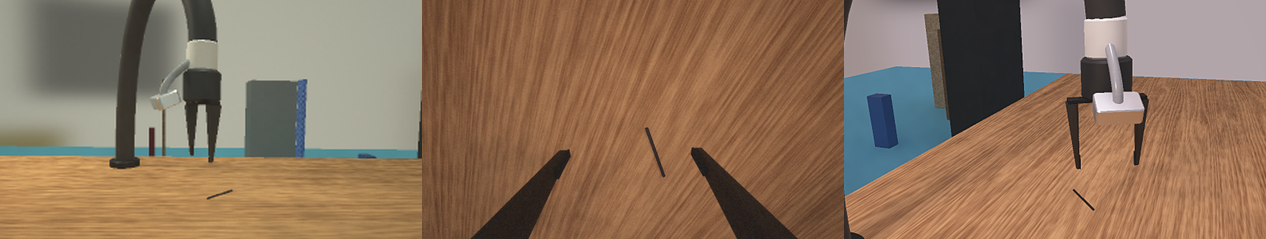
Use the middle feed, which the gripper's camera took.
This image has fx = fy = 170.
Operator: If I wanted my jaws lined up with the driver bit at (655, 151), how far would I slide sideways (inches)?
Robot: Right by 1.2 in.
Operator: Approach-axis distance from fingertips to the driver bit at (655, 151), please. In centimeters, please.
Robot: Around 8.4 cm.
